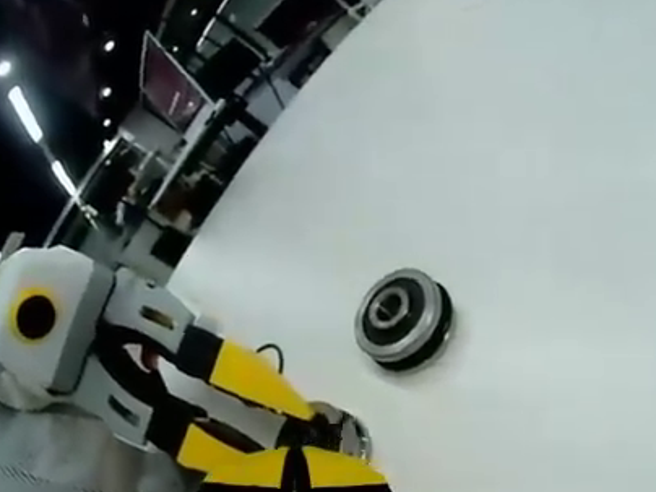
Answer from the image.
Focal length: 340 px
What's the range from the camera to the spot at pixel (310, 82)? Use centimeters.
About 70.3 centimeters.

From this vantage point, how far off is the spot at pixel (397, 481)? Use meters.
About 0.106 meters.

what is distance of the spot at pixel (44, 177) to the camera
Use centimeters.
About 346.8 centimeters.

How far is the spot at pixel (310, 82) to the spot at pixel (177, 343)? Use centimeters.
About 69.6 centimeters.

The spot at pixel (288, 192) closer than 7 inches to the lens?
No.

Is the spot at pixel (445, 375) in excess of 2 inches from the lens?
Yes.

